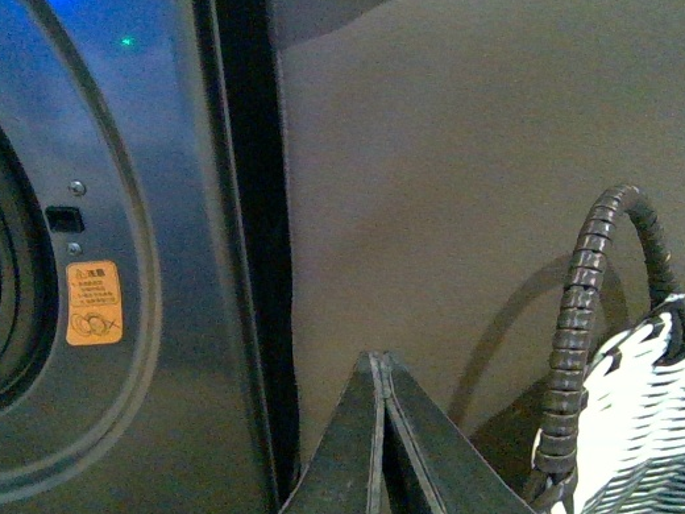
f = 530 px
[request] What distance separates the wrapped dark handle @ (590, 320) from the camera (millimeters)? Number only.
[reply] 169
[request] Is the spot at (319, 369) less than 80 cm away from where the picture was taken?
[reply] yes
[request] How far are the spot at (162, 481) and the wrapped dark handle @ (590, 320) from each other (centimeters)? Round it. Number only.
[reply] 31
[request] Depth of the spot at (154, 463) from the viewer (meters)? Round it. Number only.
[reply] 0.35
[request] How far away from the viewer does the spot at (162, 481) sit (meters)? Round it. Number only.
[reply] 0.36
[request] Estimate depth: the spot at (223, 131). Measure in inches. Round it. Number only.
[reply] 10
